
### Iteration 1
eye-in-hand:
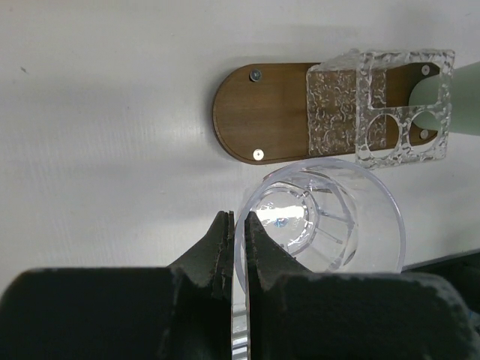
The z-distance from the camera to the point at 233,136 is 12 inches.

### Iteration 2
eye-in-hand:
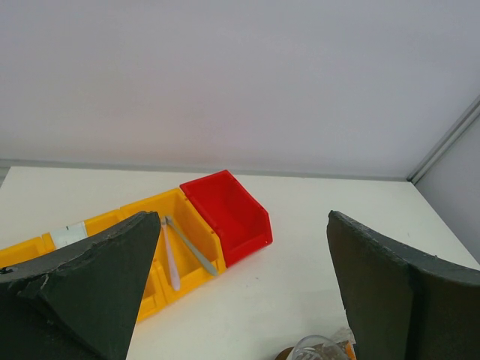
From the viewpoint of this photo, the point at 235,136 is 29 inches away.
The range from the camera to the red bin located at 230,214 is 26 inches.
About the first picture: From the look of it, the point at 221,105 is 11 inches from the camera.
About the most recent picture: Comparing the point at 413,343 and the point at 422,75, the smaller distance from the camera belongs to the point at 413,343.

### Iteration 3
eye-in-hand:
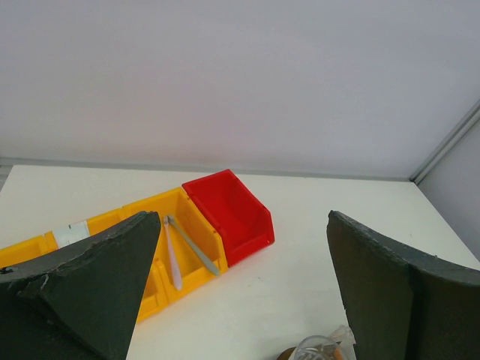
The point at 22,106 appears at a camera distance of 22 inches.
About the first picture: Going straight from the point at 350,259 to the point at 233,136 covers 6 inches.
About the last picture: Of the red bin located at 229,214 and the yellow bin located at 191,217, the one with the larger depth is the red bin.
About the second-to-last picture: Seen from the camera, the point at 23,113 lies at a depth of 23 inches.
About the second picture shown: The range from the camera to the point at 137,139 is 27 inches.
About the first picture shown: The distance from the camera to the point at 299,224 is 8 inches.
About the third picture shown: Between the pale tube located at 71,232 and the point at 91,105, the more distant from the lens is the point at 91,105.
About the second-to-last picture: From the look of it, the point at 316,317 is 21 inches from the camera.
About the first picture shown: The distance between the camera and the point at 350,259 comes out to 7 inches.
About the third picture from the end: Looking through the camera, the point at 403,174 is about 16 inches away.
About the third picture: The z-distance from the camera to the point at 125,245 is 4 inches.
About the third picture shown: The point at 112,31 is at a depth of 20 inches.
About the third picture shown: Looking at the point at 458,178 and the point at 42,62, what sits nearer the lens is the point at 42,62.
